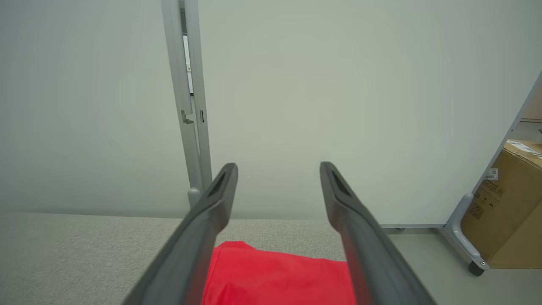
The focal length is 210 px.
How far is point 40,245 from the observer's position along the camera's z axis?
0.296 m

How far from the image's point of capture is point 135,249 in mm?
314

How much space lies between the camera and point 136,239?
330mm

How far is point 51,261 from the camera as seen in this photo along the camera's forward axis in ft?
0.904

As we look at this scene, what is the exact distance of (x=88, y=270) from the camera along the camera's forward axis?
0.897ft

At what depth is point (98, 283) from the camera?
0.261 metres

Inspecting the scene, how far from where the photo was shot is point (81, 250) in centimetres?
29.9

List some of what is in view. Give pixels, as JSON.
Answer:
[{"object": "pale wall", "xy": [296, 85]}, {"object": "grey post", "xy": [186, 105]}, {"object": "cardboard box", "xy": [508, 203]}]

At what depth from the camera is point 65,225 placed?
334mm
